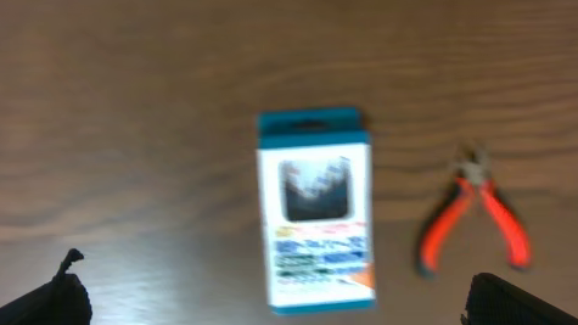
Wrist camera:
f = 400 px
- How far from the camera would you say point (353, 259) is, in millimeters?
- 288 mm, roughly.
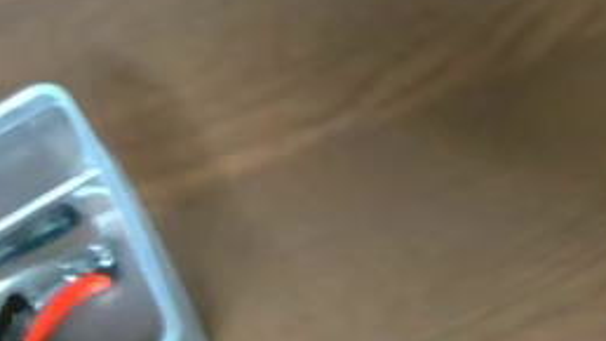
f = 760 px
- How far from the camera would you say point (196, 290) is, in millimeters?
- 507 mm, roughly.
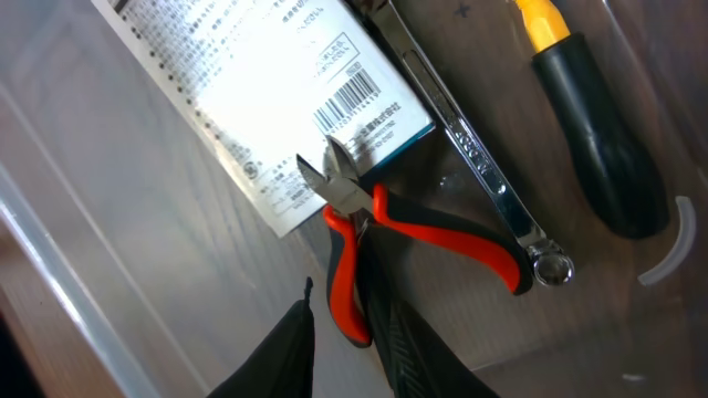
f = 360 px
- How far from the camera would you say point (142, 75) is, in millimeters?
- 191 mm, roughly.
